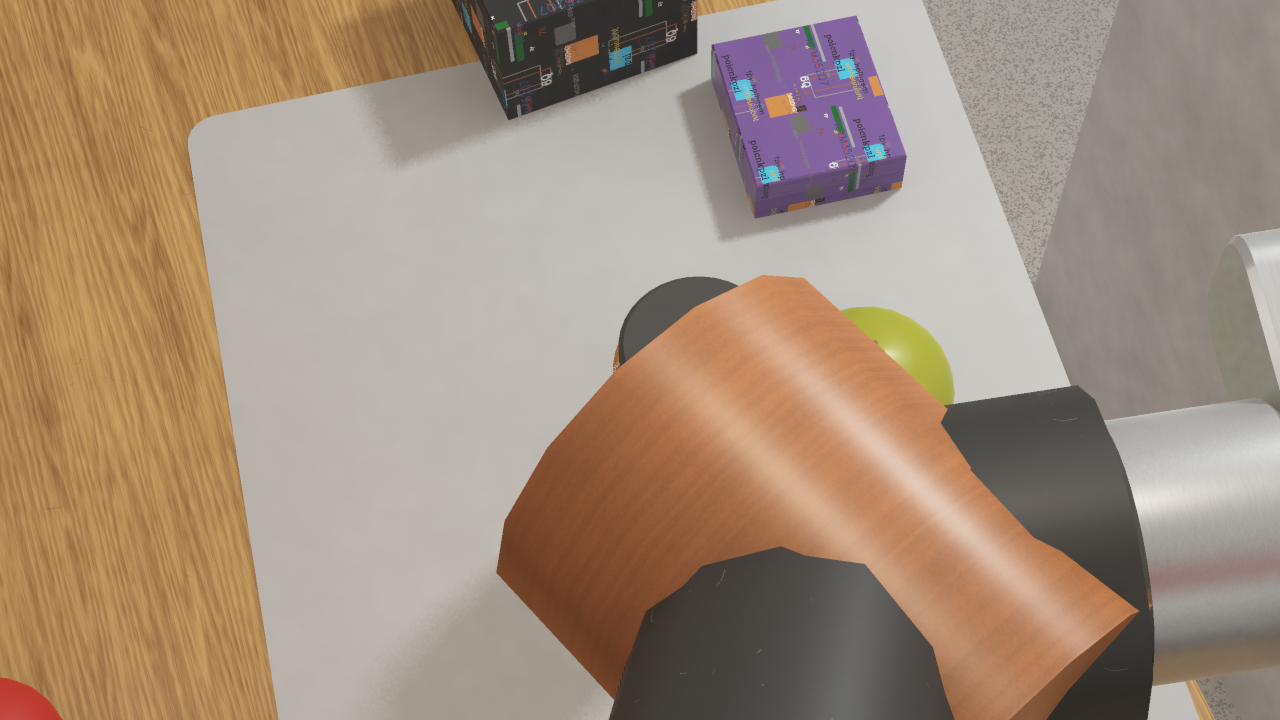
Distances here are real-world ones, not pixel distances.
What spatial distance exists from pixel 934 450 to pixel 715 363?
0.05 m

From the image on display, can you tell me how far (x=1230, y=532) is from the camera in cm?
45.9

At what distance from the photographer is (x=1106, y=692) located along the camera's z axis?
46.1 centimetres

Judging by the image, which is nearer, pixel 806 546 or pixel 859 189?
pixel 806 546

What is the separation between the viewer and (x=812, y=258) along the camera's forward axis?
3.069 feet

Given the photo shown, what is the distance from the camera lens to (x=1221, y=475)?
1.523 feet

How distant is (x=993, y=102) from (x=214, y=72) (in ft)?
4.07

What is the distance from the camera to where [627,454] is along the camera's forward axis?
1.510 ft

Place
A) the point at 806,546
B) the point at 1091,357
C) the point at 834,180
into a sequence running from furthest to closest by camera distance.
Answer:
1. the point at 1091,357
2. the point at 834,180
3. the point at 806,546

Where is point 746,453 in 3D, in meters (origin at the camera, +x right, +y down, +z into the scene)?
(0.024, 0.021, 0.454)

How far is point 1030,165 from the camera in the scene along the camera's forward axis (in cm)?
204.7

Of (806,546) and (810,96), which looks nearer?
(806,546)

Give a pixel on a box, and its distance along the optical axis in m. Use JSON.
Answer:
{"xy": [807, 116], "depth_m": 0.939}

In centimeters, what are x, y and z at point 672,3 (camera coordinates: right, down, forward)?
(1.5, -16.8, 95.0)

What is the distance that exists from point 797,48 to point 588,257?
0.467 ft

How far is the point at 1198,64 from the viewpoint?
4.777 feet

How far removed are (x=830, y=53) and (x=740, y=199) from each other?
8.2cm

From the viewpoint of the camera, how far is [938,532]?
444mm
